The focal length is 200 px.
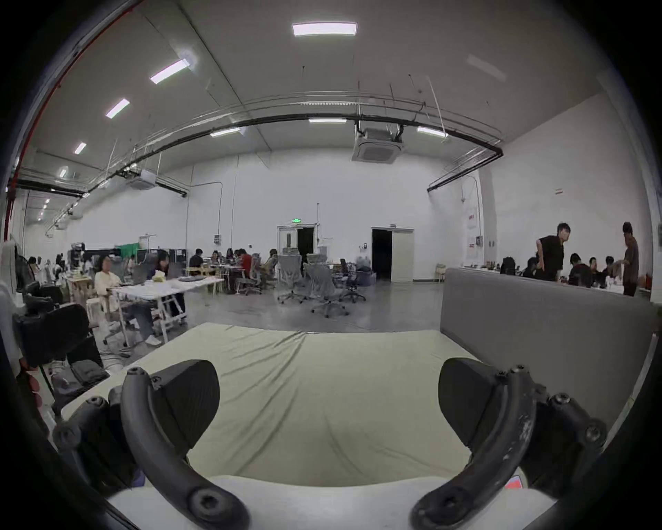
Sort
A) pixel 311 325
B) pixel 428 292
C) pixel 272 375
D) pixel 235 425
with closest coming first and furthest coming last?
pixel 235 425 < pixel 272 375 < pixel 311 325 < pixel 428 292

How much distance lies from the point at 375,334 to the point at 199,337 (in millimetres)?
1310

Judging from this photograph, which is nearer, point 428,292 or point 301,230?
point 428,292

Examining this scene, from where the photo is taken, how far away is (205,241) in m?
7.105

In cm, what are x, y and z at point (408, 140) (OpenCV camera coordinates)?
(281.7, -458.8, 587.3)

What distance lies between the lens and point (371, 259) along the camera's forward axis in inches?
285.63

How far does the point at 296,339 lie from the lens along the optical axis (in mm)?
1297

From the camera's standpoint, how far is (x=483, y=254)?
5900mm

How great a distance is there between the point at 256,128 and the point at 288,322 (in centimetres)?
624.0

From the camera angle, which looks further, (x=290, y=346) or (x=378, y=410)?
(x=290, y=346)

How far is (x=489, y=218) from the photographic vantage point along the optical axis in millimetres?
5764

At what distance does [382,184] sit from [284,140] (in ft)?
13.605

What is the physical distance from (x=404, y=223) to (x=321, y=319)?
5.598m

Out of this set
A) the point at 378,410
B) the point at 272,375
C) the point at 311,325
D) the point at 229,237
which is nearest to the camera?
the point at 378,410

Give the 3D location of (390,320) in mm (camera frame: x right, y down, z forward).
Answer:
(1005, 918, 3123)

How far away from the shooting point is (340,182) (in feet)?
23.137

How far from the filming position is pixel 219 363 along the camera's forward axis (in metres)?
0.873

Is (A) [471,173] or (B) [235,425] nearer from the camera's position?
(B) [235,425]

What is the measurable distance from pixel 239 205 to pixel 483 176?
983.3cm

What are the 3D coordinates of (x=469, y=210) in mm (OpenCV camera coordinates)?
(5716, -2267, 6587)

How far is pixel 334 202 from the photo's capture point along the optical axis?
7.102 meters

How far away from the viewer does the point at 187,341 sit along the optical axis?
1.047m

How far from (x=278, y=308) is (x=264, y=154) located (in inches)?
232.06
